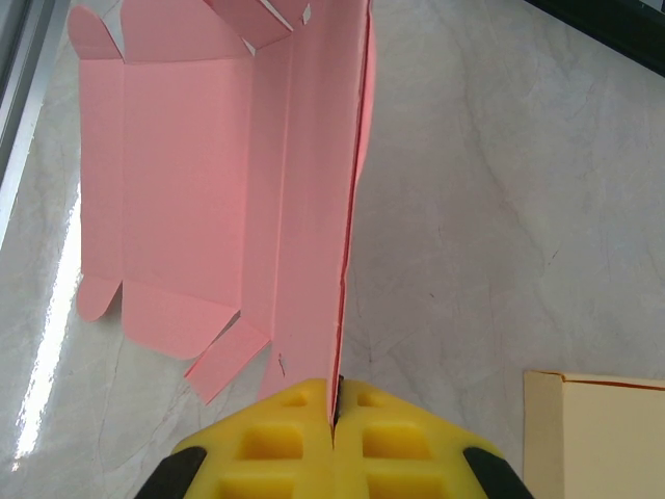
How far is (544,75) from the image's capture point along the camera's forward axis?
16.19 inches

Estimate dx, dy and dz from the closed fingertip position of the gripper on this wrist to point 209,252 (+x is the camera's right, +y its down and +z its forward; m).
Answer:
(-0.070, -0.034, 0.145)

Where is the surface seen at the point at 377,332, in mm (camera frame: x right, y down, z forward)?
(40, 65, 330)

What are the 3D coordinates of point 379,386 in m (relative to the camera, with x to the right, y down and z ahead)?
(0.041, 0.107, 0.322)

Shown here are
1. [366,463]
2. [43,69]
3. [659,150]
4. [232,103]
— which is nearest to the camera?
[366,463]

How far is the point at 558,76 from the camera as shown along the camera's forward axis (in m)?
0.414

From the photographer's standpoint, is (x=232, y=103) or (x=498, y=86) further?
(x=498, y=86)

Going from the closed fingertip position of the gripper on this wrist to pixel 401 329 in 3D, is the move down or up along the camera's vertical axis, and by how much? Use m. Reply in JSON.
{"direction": "down", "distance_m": 0.029}

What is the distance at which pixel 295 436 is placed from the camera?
7.0 cm

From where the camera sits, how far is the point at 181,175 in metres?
0.239

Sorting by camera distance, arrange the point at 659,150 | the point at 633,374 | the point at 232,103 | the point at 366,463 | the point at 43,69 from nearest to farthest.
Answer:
the point at 366,463, the point at 232,103, the point at 43,69, the point at 633,374, the point at 659,150

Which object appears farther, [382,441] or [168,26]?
[168,26]

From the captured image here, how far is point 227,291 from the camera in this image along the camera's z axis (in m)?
0.236

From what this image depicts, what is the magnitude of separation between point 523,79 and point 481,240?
17.8 cm

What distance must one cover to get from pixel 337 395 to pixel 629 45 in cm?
53.1

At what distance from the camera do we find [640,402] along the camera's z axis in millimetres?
315

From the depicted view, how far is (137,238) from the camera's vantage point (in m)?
0.258

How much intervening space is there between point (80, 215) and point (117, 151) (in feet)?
0.187

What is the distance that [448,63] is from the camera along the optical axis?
1.284 ft

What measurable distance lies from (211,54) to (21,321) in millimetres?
225

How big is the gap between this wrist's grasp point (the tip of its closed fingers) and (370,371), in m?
0.240

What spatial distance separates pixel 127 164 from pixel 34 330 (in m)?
0.138

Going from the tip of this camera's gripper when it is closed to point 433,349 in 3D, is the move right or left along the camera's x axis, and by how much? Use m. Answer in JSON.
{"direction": "right", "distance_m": 0.086}

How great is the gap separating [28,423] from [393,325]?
10.51 inches

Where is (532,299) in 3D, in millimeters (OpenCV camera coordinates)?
(182, 44, 361)

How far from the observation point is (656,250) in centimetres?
39.7

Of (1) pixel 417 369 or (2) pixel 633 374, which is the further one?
(2) pixel 633 374
